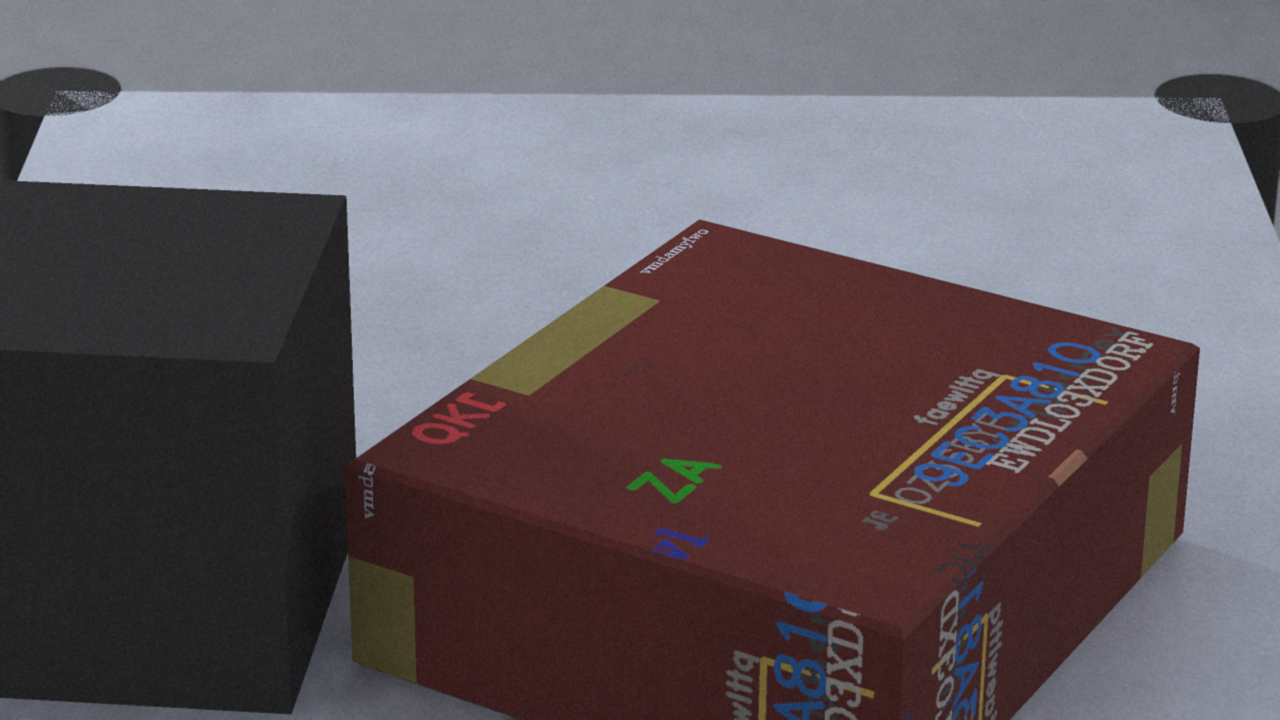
Input: Which has the lower depth value, the box near [772, 497] or the spot at [603, 208]?
Output: the box near [772, 497]
Input: Tell me how far into the scene the spot at [495, 458] sits, measured from the camera.
Output: 37.8cm
Input: Compute the depth difference, the spot at [1058, 87] minus the spot at [806, 106].
Output: 284.8cm
Input: depth from camera for the spot at [1238, 681]
Output: 38.8cm
Input: Could you tell me how far apart the spot at [686, 204] and the box near [772, 497] really are?
Output: 14.6cm
Input: Of the spot at [581, 509] and the spot at [686, 204], which one is farther from the camera?
Output: the spot at [686, 204]
